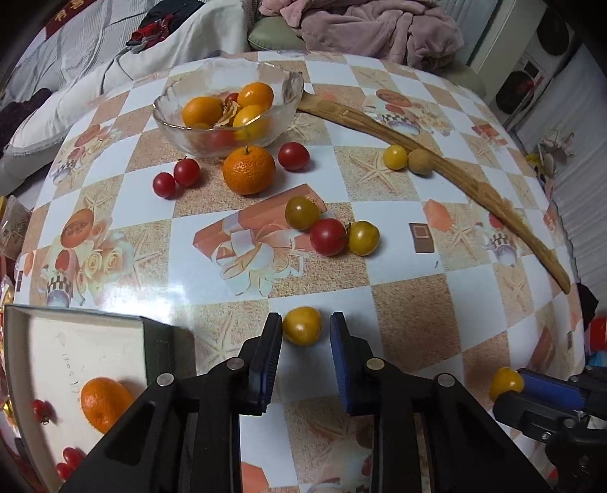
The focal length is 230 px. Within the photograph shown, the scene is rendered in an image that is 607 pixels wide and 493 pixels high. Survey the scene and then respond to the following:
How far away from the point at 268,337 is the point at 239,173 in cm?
10.2

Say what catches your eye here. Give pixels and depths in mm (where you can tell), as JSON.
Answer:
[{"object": "orange mandarin", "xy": [104, 404]}, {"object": "long carved wooden stick", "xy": [455, 169], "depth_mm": 192}, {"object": "shiny checked peach-and-white cloth", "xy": [410, 300], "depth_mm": 148}, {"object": "clear glass bowl", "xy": [167, 114]}, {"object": "big loose mandarin", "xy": [249, 171], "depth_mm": 139}, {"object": "shallow white cardboard box", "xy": [57, 341]}]

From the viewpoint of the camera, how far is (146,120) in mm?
190

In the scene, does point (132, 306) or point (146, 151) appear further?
point (146, 151)

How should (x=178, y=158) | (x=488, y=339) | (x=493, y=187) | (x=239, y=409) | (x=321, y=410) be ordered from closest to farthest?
(x=239, y=409) → (x=321, y=410) → (x=488, y=339) → (x=178, y=158) → (x=493, y=187)

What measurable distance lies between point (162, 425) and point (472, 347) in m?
0.196

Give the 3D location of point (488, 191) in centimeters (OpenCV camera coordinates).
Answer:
(20.0, -7.4, 19.1)

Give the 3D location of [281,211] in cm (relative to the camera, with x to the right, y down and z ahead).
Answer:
(-1.7, -3.4, 16.1)

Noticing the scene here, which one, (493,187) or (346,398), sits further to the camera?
(493,187)

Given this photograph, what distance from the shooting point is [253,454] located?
0.337ft

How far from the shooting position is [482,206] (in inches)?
7.52

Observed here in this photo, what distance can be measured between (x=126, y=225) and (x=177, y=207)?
4.8 cm

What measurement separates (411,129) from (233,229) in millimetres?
224

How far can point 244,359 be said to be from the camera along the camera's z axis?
0.270 ft

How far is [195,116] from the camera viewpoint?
0.157m

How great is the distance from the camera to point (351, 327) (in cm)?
13.8

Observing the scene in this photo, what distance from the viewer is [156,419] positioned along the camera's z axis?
0.046 m

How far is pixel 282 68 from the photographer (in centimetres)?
16.6
